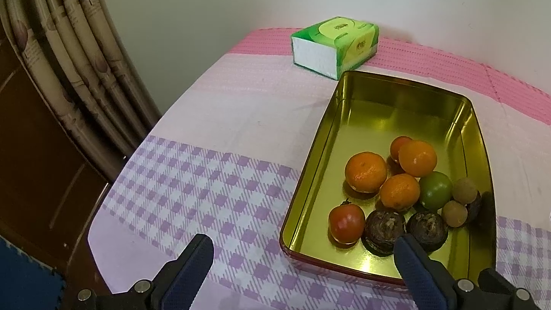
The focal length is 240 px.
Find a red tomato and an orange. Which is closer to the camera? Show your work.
Red tomato: pixel (346, 220), depth ≈ 18.7 cm
Orange: pixel (365, 168), depth ≈ 21.1 cm
Comparison: 18.7 < 21.1
Answer: red tomato
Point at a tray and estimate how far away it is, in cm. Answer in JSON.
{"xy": [369, 109], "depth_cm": 29.8}
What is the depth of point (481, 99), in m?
0.310
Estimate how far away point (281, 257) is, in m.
0.199
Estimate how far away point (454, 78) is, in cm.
34.6
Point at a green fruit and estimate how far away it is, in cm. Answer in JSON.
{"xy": [435, 187], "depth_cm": 19.3}
